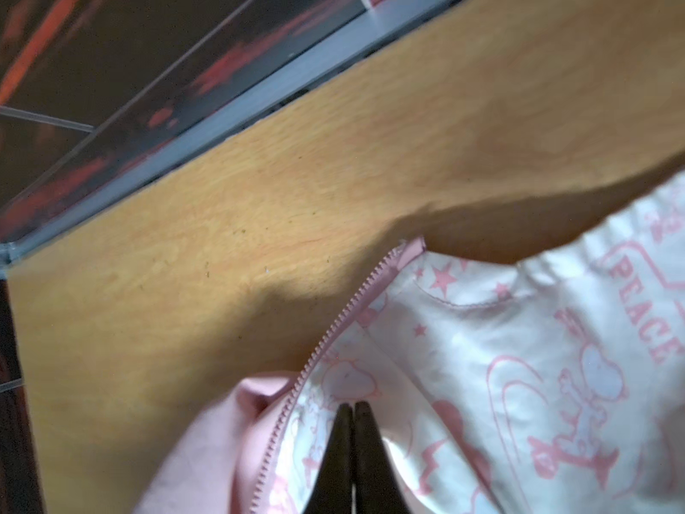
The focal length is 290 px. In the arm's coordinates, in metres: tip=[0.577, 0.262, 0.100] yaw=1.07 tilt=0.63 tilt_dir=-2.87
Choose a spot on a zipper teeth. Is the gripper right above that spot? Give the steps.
Zipper teeth: at (258, 491)
Where the gripper would land: (412, 341)
Offset right in the image: about -0.054 m
Offset up in the image: about -0.052 m
Image right, in the arm's axes = (cos(yaw), sin(yaw)) = (cos(1.07), sin(1.07)) = (0.480, 0.877)
Image up, in the arm's axes = (-sin(yaw), cos(yaw)) = (-0.877, 0.480)
Move = offset right * image right + offset up * image up = -0.054 * (0.480, 0.877) + (-0.052) * (-0.877, 0.480) = (0.020, -0.072) m
Goal = tip + move = (0.577, 0.262) + (0.020, -0.072) = (0.597, 0.190) m
Length of the move = sqrt(0.020^2 + (-0.072)^2) = 0.075 m
Lined up (within 0.02 m)? 0.075 >= 0.02, so no
